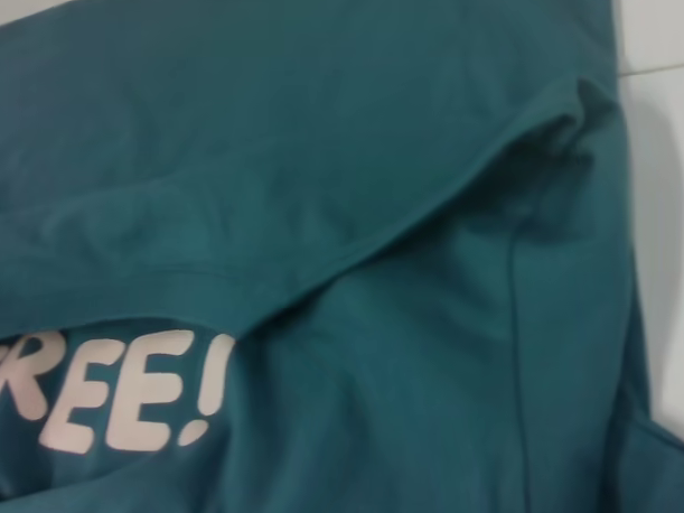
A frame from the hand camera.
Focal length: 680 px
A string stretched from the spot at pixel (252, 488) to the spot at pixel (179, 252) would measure 13.2 cm.
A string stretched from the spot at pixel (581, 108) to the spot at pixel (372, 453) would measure 14.7 cm.
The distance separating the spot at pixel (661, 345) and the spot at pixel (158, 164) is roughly 27.7 cm.
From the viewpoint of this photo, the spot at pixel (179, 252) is 34.1 cm away.
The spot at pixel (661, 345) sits 23.2 cm from the camera.
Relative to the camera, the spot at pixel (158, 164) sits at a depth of 38.8 cm.
